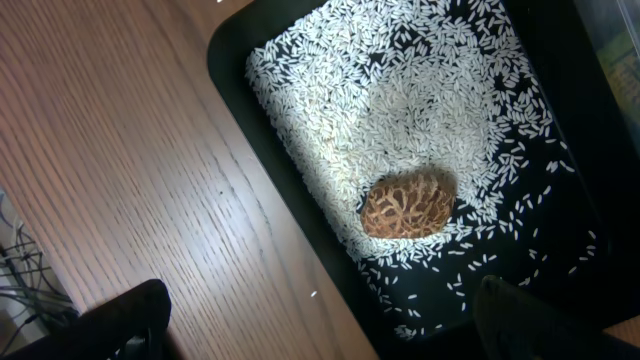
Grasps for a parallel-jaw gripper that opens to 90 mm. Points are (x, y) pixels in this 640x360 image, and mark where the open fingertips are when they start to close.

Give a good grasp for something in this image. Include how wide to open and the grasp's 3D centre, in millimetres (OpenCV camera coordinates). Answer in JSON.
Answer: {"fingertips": [[403, 159], [408, 245]], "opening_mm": 62, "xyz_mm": [58, 16, 225]}

